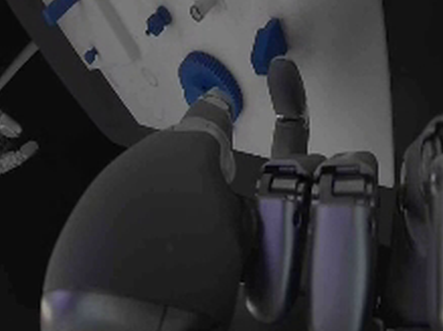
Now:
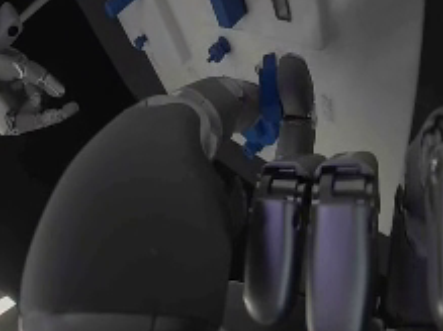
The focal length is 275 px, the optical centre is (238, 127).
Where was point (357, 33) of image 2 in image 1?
out of view
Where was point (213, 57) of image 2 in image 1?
[151, 29]
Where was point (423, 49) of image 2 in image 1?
out of view
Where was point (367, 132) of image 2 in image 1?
[332, 40]
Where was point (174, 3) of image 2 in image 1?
out of view
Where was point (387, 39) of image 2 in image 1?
out of view
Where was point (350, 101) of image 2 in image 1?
[303, 5]
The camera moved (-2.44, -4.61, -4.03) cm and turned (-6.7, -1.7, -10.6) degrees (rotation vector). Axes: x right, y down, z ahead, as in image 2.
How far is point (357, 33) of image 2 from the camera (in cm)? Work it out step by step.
In image 1: out of view, so can't triangulate
Depth ≈ 13.6 cm
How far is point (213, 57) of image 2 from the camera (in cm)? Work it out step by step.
In image 1: (151, 29)
Lens distortion: too large to triangulate
Depth ≈ 23.3 cm
